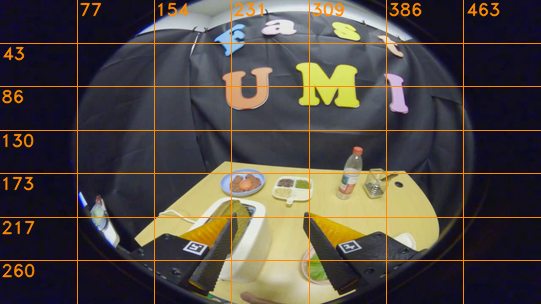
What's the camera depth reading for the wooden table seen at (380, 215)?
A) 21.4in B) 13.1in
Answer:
B) 13.1in
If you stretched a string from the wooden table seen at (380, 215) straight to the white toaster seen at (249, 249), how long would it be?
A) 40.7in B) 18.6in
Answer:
B) 18.6in
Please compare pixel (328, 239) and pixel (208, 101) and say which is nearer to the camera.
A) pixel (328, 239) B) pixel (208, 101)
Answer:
A) pixel (328, 239)
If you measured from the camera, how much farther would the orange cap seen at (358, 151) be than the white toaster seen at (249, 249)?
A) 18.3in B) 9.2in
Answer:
B) 9.2in
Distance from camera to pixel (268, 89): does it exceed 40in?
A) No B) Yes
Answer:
A) No
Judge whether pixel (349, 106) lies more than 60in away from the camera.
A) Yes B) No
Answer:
B) No
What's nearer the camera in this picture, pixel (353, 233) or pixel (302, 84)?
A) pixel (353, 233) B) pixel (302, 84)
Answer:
A) pixel (353, 233)
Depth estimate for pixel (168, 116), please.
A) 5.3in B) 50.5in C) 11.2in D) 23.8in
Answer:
D) 23.8in
